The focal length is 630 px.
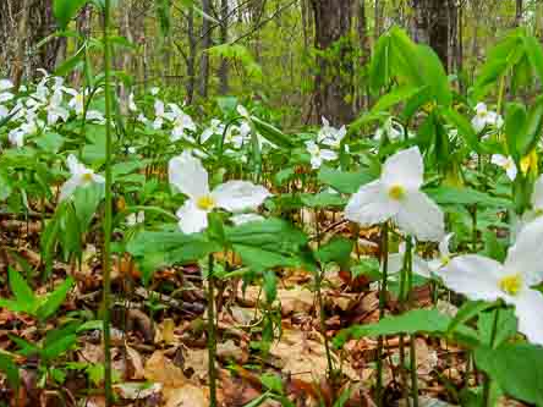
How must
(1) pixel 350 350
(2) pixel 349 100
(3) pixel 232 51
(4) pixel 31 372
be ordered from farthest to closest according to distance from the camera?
(2) pixel 349 100
(3) pixel 232 51
(1) pixel 350 350
(4) pixel 31 372

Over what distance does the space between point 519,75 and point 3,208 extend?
2.08m

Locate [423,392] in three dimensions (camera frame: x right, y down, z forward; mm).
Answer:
(386, 476, 1621)

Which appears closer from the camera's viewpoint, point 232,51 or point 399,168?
point 399,168

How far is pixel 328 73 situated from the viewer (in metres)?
4.98

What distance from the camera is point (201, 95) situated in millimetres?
6511

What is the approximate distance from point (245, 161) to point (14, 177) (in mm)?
1068

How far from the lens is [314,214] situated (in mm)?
2957

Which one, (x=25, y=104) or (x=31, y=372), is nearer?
(x=31, y=372)

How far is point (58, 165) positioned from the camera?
1952mm

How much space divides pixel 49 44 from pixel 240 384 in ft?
11.3

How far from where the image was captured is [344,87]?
5.09m

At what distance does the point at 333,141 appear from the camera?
8.20ft

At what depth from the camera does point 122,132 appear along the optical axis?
220cm

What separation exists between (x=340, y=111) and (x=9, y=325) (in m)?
3.79

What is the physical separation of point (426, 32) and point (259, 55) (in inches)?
413

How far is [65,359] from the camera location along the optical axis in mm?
1600

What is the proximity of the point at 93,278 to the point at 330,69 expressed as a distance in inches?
128

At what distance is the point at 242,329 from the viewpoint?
1994 mm

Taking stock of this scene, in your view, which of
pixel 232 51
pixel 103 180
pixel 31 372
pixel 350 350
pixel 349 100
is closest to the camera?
pixel 103 180

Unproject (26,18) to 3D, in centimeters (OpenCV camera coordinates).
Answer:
(-140, -105, 353)

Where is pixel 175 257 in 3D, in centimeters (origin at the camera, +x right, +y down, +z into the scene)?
(-15, 8, 98)

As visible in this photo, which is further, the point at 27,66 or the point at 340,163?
the point at 27,66
